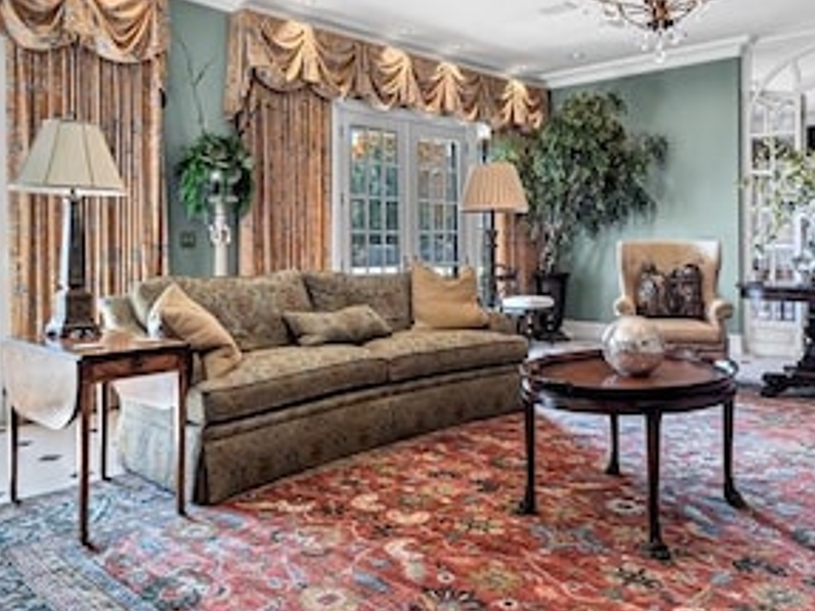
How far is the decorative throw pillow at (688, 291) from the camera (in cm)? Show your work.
Opposite edges: (686, 262), (686, 318)
Real span ≈ 38.5 cm
Span in the image = 318 − 262 = 56 px
Focal length ≈ 760 px
Distance = focal length × real span / span in the image = 760 × 38.5 / 56 = 522.5 cm
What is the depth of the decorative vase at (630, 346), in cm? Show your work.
Opposite edges: (601, 346), (667, 346)
Real span ≈ 25.3 cm
Span in the image = 667 − 601 = 66 px
Distance = focal length × real span / span in the image = 760 × 25.3 / 66 = 291.3 cm
